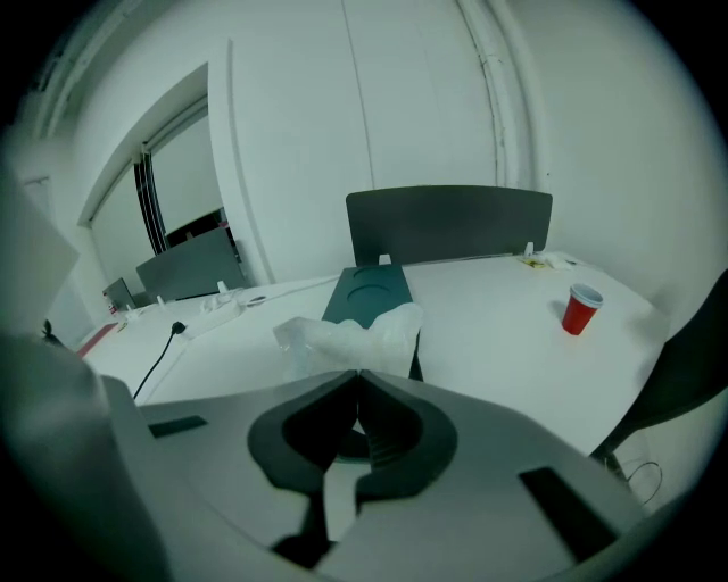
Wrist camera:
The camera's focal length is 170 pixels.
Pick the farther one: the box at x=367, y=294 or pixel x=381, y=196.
Pixel x=381, y=196 is more distant.
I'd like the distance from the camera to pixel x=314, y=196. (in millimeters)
The camera is 554 mm from pixel x=314, y=196.
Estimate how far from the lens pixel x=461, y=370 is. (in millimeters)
The depth is 231 mm.
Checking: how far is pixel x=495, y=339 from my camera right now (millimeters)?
About 264 mm.
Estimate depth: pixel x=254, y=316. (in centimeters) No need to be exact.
Roughly 44 cm from the viewpoint.
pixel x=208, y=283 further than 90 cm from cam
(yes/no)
No
